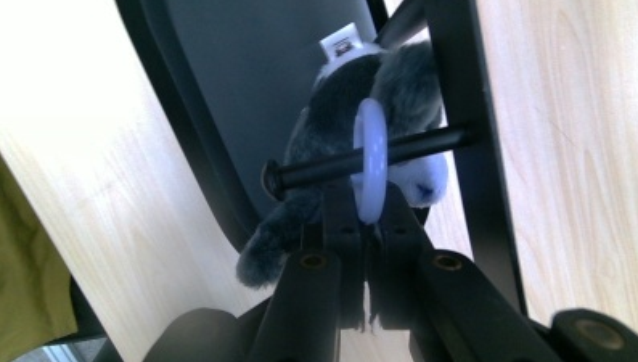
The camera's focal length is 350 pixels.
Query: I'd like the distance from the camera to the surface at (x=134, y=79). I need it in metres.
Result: 0.254
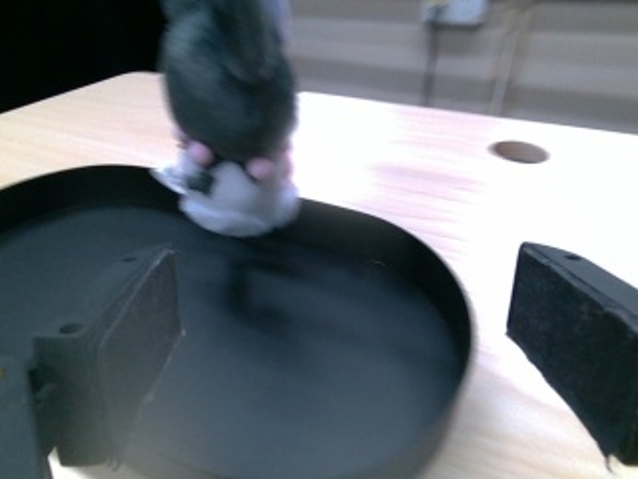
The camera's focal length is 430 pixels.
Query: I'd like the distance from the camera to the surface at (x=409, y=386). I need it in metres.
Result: 0.184
